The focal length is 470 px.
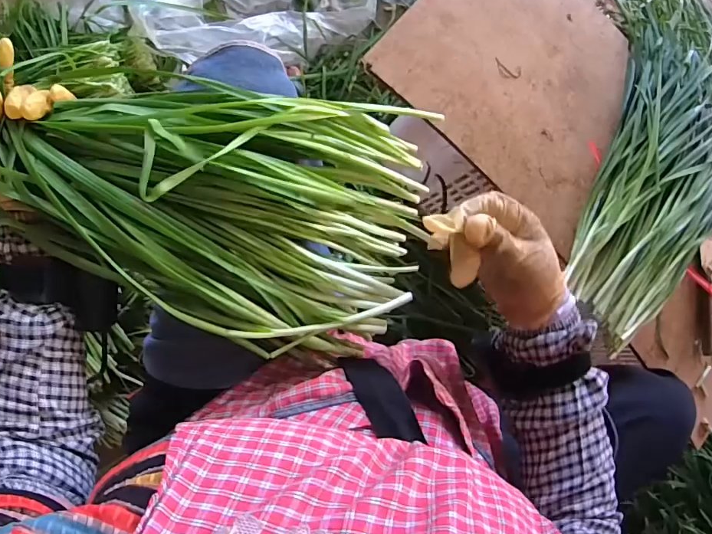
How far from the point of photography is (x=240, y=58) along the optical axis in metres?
0.350

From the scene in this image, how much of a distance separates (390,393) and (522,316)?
12.5 cm

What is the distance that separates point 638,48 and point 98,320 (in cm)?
75.3

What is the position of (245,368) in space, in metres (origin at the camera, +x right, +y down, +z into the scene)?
(-0.091, 0.087, 0.388)

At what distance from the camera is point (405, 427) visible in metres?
0.320

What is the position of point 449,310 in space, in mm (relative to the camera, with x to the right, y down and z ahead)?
(151, 70, 736)

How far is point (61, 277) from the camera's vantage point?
31.1cm

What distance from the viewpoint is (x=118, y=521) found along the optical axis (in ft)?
0.581

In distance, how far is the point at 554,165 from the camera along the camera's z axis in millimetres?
521

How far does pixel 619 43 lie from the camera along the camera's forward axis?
54.9 cm

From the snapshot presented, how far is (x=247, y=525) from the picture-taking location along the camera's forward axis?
7.29 inches

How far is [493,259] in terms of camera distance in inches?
13.66

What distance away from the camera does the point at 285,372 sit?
0.396 metres

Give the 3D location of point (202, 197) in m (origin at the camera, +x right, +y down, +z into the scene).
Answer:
(-0.107, -0.049, 0.315)
